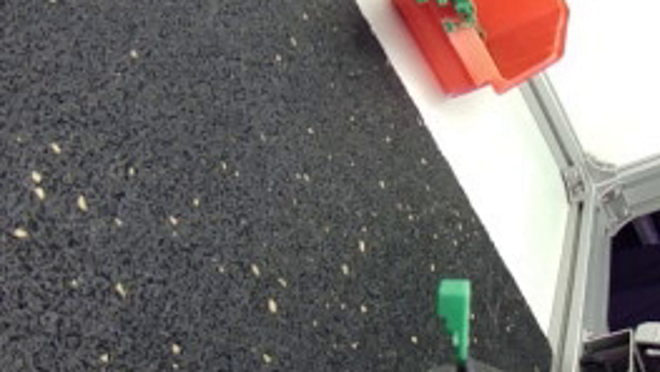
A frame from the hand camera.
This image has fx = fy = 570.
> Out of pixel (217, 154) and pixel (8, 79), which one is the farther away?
Pixel (217, 154)
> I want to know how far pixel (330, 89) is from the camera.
About 386 mm
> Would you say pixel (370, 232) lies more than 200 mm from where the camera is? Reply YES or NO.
YES
